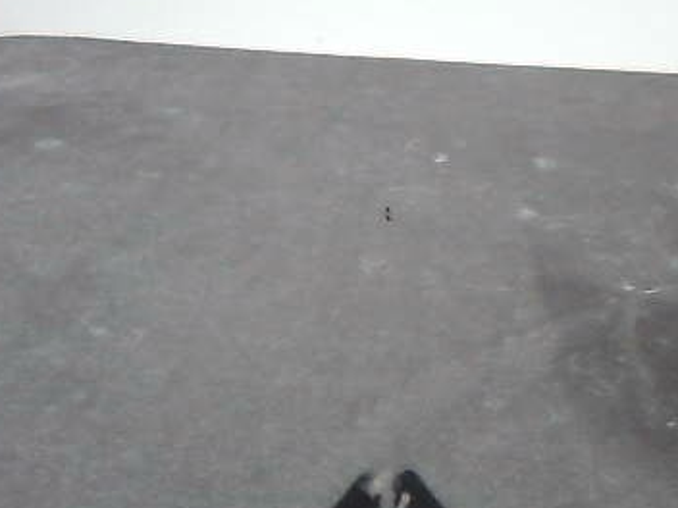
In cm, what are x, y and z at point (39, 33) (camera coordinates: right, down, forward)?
(-24.4, -18.0, 74.2)

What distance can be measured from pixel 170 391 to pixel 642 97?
0.46 m

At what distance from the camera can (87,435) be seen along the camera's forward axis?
316mm

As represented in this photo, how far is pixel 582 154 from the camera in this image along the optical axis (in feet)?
1.82

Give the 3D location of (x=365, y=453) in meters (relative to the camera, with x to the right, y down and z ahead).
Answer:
(0.009, 0.071, 0.308)

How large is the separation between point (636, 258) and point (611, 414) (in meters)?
0.13

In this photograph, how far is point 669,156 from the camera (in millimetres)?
555

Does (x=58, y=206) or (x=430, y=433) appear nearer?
(x=430, y=433)

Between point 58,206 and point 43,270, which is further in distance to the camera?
point 58,206

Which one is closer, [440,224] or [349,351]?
[349,351]

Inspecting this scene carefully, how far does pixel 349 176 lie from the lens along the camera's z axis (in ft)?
1.71

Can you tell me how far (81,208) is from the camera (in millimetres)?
475

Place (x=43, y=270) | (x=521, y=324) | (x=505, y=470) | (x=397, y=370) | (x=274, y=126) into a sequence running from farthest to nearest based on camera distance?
(x=274, y=126), (x=43, y=270), (x=521, y=324), (x=397, y=370), (x=505, y=470)

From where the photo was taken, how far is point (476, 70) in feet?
2.31

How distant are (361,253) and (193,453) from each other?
159mm

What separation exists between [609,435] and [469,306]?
0.10 metres

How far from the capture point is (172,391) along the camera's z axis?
33.9cm

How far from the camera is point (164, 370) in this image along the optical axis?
35.1 centimetres

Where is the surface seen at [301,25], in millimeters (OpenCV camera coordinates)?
(-30, -184, 720)

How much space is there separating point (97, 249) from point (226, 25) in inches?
13.49

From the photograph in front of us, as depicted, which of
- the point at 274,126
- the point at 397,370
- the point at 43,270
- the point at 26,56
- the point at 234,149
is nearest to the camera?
the point at 397,370

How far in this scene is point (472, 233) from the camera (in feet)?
1.50

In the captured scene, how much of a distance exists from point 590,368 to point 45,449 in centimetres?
21.2
